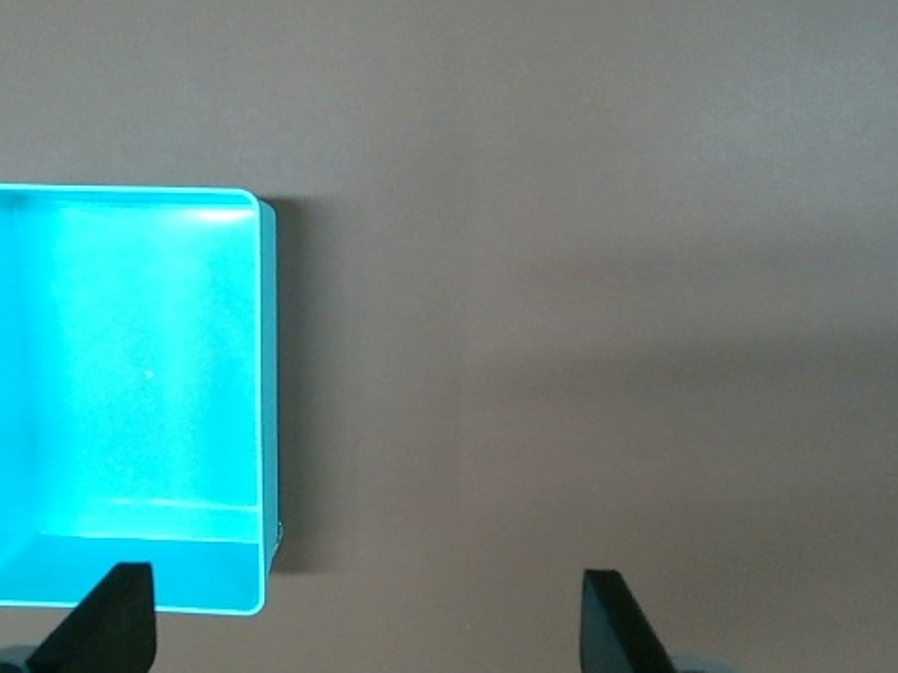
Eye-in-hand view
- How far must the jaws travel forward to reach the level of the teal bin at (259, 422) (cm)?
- 37.6 centimeters.
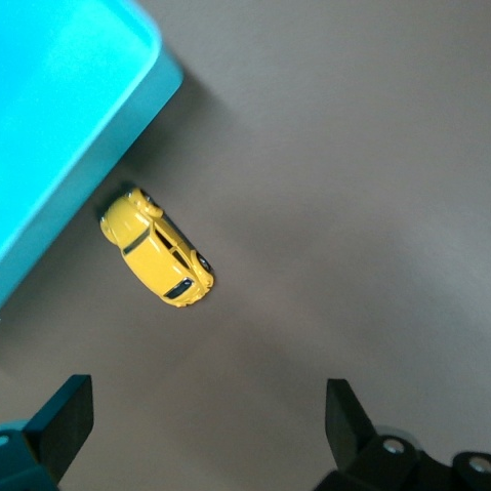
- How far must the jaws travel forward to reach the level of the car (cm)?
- 15.1 centimeters.
